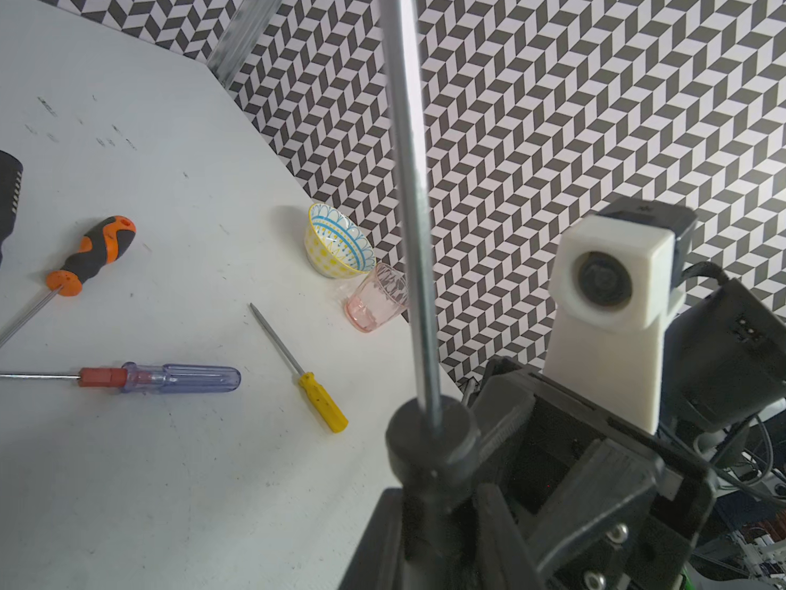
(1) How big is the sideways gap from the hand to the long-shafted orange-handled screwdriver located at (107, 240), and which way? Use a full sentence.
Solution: Measured sideways from the fingers, the position of the long-shafted orange-handled screwdriver located at (107, 240) is 25.2 cm left.
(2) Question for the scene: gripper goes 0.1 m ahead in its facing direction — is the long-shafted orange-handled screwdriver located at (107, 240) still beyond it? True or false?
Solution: True
